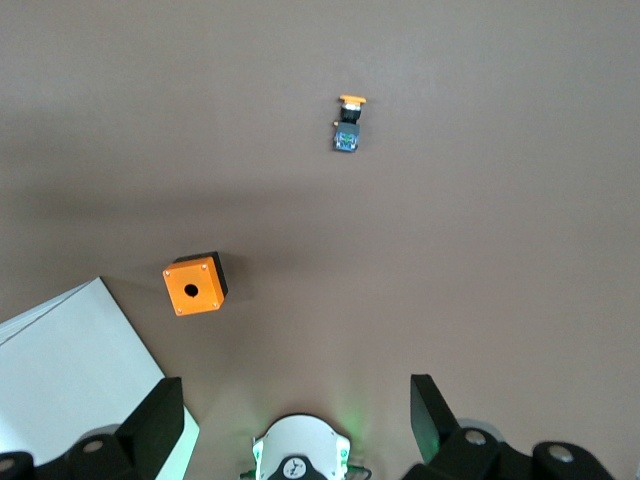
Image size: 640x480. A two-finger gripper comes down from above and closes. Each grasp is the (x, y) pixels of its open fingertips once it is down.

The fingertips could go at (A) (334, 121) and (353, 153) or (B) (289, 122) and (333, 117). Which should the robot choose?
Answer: A

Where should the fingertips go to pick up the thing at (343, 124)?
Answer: [[330, 121], [365, 126]]

